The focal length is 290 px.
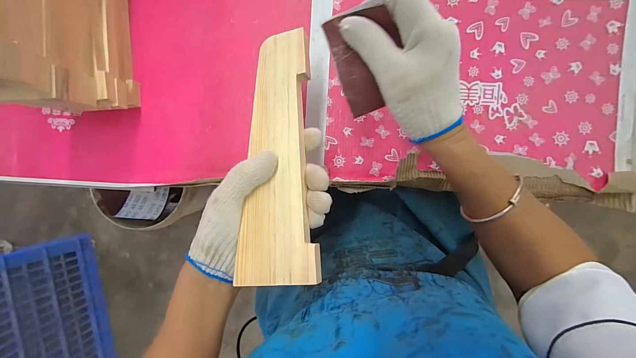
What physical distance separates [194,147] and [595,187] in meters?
0.516

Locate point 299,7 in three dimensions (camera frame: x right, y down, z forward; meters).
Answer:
(-0.024, -0.222, 0.373)

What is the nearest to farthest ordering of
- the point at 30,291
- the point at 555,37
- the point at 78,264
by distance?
1. the point at 555,37
2. the point at 30,291
3. the point at 78,264

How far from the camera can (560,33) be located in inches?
14.29

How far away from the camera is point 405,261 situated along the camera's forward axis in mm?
374

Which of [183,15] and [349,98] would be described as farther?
[183,15]

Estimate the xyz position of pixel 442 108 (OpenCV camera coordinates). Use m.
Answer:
(0.104, -0.059, 0.242)

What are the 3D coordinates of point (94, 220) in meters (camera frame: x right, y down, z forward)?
(-0.894, 0.165, 1.155)

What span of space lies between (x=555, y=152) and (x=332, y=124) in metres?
0.288

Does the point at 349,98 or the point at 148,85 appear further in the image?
the point at 148,85

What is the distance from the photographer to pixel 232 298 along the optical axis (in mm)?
297

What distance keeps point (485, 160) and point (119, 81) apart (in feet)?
1.387

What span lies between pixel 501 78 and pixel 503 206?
7.80 inches

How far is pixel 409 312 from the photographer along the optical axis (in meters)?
0.229

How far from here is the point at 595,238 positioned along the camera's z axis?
1.036 metres

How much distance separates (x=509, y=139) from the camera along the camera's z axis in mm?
373

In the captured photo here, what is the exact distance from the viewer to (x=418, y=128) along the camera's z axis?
0.252 metres

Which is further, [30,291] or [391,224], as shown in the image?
[30,291]

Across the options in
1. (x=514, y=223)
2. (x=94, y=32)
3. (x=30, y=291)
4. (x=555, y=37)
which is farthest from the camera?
(x=30, y=291)

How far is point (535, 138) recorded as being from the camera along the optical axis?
371 millimetres

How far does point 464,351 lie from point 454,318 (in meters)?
0.032

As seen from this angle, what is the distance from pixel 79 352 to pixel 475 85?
4.993ft

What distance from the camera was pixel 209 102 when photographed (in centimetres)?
39.0
